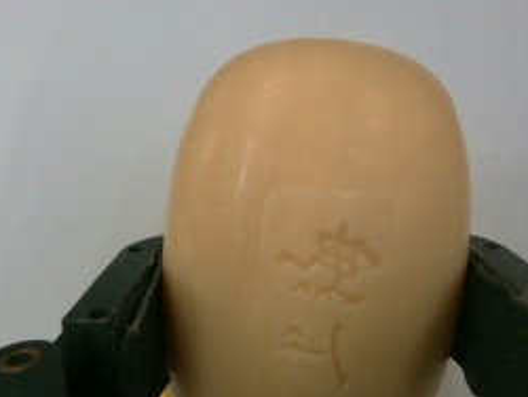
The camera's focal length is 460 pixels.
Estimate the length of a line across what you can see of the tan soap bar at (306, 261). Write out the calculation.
True size ≈ 5.5 cm
Opposite edges: (163, 258), (463, 266)
Size in the image = √((463 − 163)² + (266 − 258)²) = 300 px
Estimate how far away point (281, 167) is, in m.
0.074
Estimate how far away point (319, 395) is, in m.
0.078
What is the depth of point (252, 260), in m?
0.075
